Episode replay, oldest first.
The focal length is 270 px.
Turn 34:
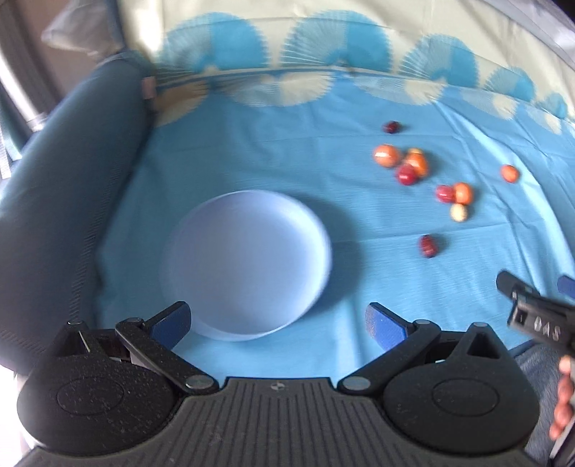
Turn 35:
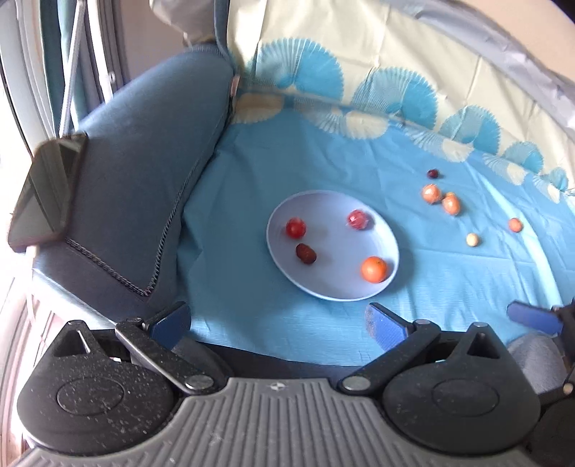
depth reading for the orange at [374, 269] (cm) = 35
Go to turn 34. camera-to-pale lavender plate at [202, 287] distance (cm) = 31
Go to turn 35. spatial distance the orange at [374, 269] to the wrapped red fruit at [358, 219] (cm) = 10
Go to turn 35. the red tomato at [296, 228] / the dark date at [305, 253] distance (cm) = 4
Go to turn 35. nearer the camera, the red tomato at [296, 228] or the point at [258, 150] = red tomato at [296, 228]
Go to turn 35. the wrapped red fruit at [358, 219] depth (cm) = 41
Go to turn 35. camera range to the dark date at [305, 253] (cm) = 36
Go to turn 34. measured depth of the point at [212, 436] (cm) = 4
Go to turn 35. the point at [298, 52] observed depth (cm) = 56
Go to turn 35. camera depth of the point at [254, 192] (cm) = 45
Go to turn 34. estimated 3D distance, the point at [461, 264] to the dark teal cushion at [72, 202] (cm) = 56
